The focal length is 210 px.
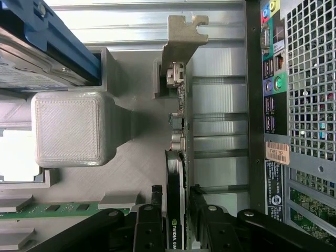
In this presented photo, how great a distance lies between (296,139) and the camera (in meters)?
0.16

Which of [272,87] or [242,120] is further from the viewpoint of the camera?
[242,120]

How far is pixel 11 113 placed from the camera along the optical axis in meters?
0.21

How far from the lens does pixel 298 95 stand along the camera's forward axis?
15.7 cm

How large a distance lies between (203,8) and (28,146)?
228mm

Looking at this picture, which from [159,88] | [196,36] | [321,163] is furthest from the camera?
[159,88]

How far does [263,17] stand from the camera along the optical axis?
198mm

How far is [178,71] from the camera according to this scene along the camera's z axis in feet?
0.45

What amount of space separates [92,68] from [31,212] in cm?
14.9

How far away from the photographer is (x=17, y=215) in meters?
0.19

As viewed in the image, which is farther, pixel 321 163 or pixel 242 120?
pixel 242 120

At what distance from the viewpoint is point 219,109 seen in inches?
8.83

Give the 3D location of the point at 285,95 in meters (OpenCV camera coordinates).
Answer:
(0.099, -0.027, 0.171)

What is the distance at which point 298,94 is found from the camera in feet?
0.51

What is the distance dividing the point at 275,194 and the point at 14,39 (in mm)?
238

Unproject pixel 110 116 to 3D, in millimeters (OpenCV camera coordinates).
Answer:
(-23, -5, 83)
